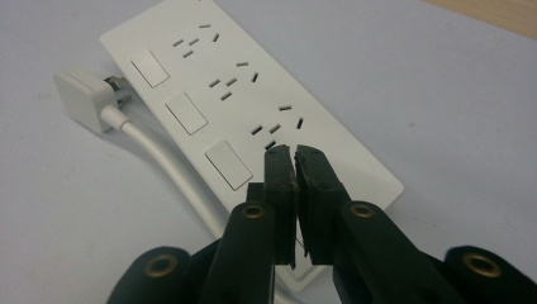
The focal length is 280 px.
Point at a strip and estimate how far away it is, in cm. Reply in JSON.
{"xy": [253, 100], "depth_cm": 17.4}
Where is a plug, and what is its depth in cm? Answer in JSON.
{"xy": [85, 98], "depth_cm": 16.6}
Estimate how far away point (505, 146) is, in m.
0.19
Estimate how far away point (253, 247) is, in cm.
6.0
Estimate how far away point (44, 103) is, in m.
0.20
